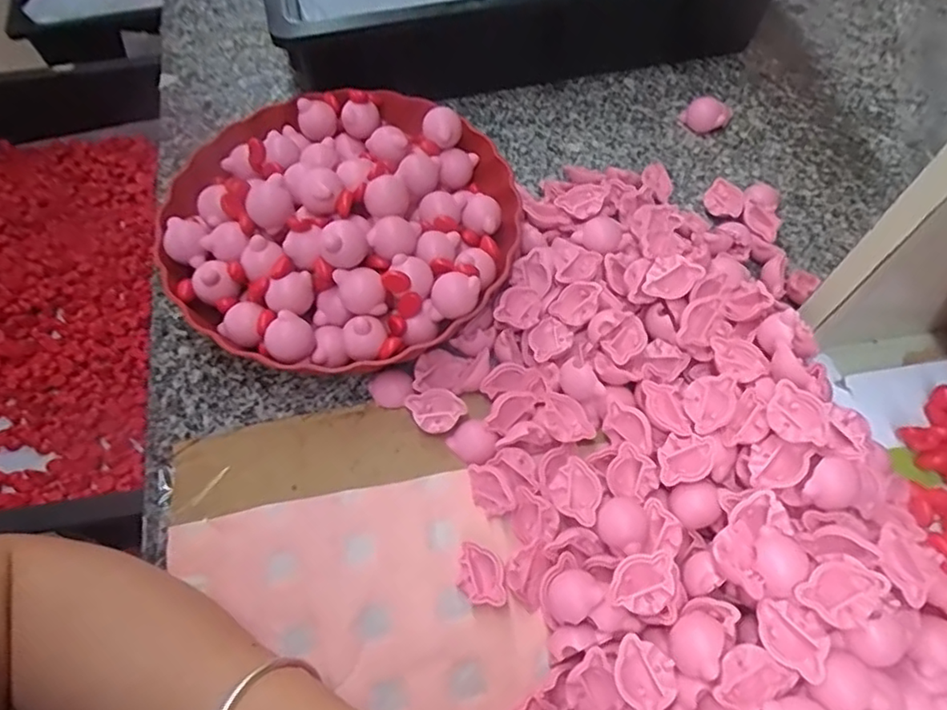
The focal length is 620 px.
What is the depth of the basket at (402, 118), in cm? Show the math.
Edge pixels: (155, 232), (520, 232)
Physical span ≈ 25.4 cm
Span in pixels = 520 - 155 = 365 px
Depth = focal length × physical span / span in pixels = 620 × 25.4 / 365 = 43.1 cm
